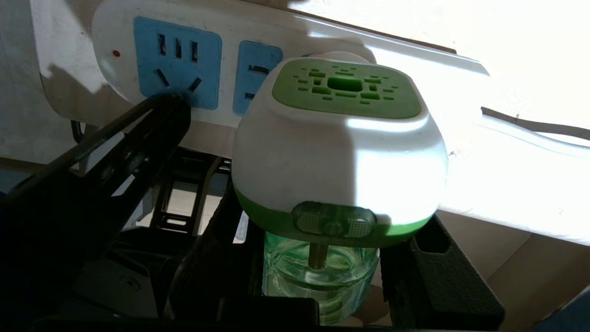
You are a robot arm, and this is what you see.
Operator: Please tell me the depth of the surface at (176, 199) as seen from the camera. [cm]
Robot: 84.6
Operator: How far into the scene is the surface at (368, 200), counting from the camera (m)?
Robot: 0.067
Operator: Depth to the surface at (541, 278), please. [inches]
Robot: 47.1
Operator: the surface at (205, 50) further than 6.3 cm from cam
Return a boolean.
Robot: true
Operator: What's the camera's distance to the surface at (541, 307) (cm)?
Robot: 117.5
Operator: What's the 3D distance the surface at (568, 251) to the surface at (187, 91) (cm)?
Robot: 151.1
